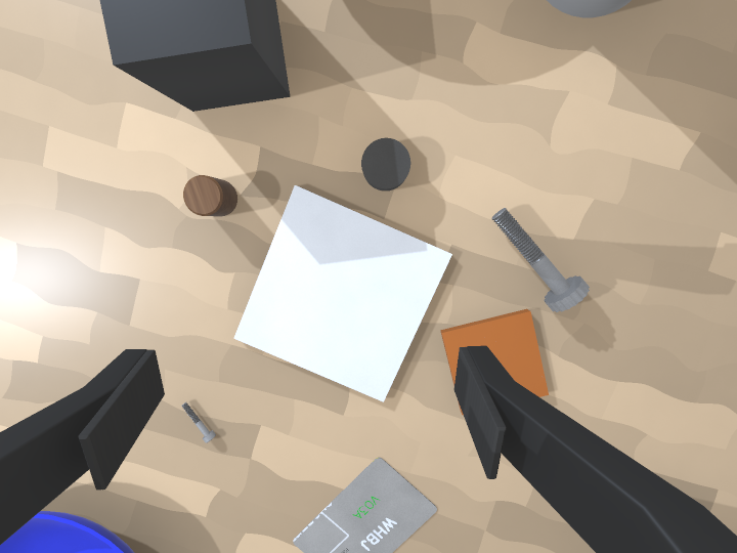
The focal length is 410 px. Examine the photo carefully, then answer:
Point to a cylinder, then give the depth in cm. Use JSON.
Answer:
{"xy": [210, 196], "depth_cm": 21.9}

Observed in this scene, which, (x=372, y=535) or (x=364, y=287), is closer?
(x=364, y=287)

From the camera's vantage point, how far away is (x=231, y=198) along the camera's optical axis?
23.3 centimetres

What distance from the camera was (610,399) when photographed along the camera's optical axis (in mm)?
254

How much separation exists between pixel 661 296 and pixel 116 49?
1.009 feet

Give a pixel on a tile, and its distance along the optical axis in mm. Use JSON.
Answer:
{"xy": [341, 294], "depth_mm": 243}

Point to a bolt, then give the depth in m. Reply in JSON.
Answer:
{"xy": [560, 287], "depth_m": 0.228}

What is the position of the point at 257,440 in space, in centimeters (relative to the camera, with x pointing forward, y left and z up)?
(26.4, 7.2, -10.7)

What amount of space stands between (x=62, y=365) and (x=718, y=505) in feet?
1.411

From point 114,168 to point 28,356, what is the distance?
13.5cm

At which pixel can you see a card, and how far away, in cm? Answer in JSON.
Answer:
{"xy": [369, 515], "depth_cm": 26.8}

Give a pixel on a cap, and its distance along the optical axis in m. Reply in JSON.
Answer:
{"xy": [386, 164], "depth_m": 0.220}

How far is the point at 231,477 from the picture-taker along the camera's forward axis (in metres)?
0.269

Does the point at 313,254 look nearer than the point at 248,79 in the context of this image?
No

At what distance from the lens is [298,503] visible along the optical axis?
0.885 feet

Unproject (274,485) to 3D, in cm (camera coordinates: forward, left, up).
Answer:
(26.8, 6.2, -13.8)

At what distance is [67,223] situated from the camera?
9.79 inches

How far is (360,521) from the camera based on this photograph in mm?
269

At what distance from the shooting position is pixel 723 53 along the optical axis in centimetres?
22.5

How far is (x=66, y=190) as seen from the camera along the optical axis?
246mm

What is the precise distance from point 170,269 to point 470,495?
9.42 inches

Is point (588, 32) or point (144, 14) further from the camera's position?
point (588, 32)

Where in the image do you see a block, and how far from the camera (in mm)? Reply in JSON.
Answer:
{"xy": [200, 49], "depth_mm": 165}
